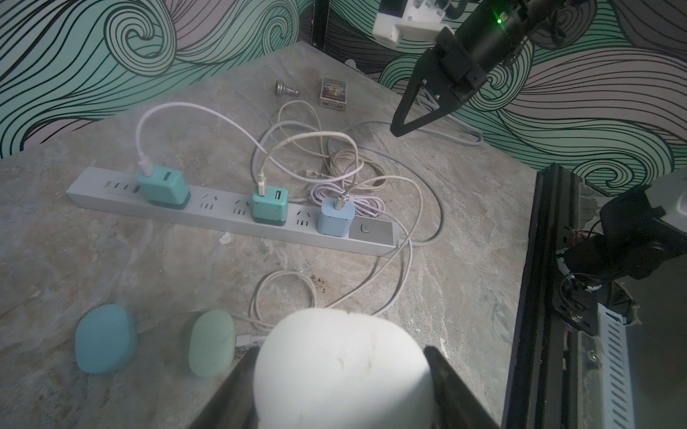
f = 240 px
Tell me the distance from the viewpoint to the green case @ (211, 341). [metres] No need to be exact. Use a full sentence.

The green case @ (211, 341) has a depth from the camera of 0.24 metres.

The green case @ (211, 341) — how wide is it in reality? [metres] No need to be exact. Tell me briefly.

The estimated width of the green case @ (211, 341) is 0.04 metres.

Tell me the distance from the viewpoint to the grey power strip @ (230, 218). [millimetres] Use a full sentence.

The distance between the lens and the grey power strip @ (230, 218) is 315 millimetres.

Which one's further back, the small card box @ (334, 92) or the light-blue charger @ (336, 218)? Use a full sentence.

Of the small card box @ (334, 92) and the light-blue charger @ (336, 218), the one sitting further away is the small card box.

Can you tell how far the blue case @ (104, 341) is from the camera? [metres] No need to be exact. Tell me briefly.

The blue case @ (104, 341) sits 0.23 metres from the camera.

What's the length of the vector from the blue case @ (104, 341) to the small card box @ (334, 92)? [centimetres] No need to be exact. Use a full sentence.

From the blue case @ (104, 341) to the small card box @ (334, 92) it is 54 centimetres.

